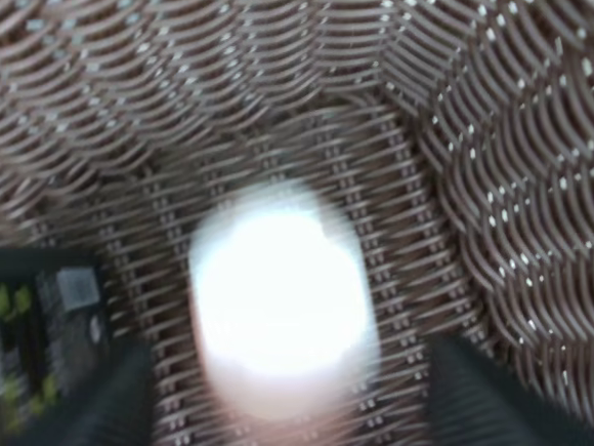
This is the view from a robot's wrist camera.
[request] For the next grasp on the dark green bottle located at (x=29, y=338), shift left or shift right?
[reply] Confirmed: left.
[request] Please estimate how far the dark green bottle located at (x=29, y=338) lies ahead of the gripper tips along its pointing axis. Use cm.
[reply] 2 cm more.
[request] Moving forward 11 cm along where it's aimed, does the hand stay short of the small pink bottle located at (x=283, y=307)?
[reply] no
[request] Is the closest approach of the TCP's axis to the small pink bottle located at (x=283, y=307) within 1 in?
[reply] no
